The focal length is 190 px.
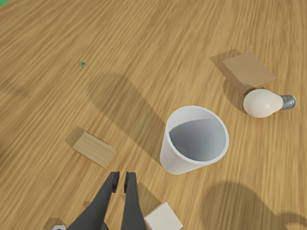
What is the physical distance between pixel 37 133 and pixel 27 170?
0.057 m

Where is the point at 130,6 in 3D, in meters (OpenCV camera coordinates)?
(-0.059, -0.270, 0.463)

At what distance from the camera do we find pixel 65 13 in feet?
1.384

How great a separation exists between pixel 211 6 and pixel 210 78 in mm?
245

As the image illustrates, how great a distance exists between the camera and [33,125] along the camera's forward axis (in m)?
0.286

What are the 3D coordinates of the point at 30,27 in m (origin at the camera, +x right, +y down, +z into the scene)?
(-0.268, -0.191, 0.388)

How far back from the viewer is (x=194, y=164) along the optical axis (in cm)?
18.9

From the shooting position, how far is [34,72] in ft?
1.097

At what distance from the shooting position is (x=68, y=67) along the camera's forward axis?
1.148 ft

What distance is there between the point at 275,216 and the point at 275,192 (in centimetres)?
3.3

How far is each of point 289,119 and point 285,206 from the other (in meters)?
0.152

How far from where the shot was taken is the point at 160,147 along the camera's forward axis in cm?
29.8

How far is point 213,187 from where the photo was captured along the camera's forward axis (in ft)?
0.919

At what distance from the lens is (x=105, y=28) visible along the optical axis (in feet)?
1.359

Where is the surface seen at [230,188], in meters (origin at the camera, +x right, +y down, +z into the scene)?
(0.111, 0.106, 0.283)

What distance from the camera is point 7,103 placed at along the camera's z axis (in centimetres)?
29.8

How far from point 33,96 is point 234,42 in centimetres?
43.3

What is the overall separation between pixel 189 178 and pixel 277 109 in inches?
7.32
